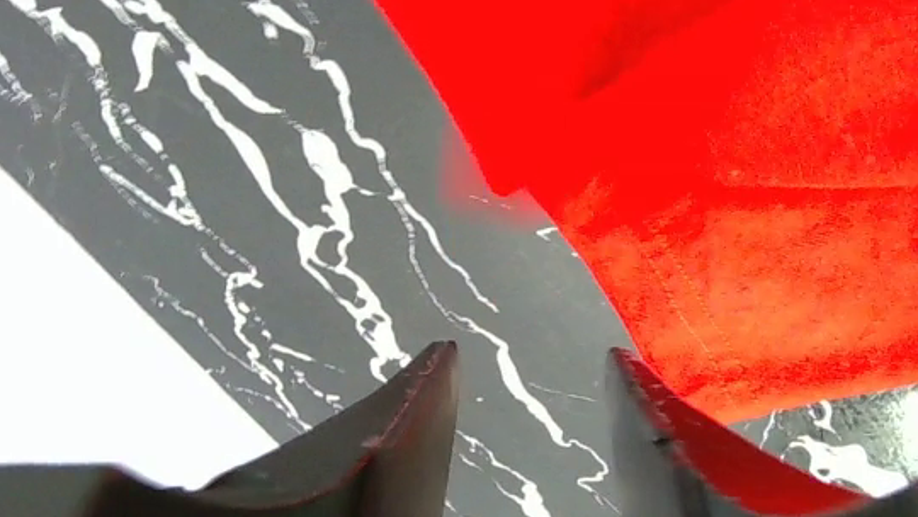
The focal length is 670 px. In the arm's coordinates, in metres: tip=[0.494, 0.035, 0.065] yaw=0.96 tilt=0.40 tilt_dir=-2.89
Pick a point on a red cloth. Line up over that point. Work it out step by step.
Red cloth: pixel (777, 82)
Where the gripper would land: (583, 252)
Gap right in the image ≈ 0.041 m
Gap up in the image ≈ 0.054 m
Image right, in the arm's axes = (cos(yaw), sin(yaw)) = (cos(0.96), sin(0.96)) = (0.574, 0.819)
Image up, in the arm's axes = (-sin(yaw), cos(yaw)) = (-0.819, 0.574)
Move = gap right × image right + gap up × image up = 0.041 × (0.574, 0.819) + 0.054 × (-0.819, 0.574) = (-0.021, 0.065) m
New position = tip + move = (0.494, 0.035) + (-0.021, 0.065) = (0.473, 0.100) m
Distance to move = √((-0.021)² + 0.065²) = 0.068 m
Lined up before moving (within 0.02 m)? 0.068 ≥ 0.02, so no
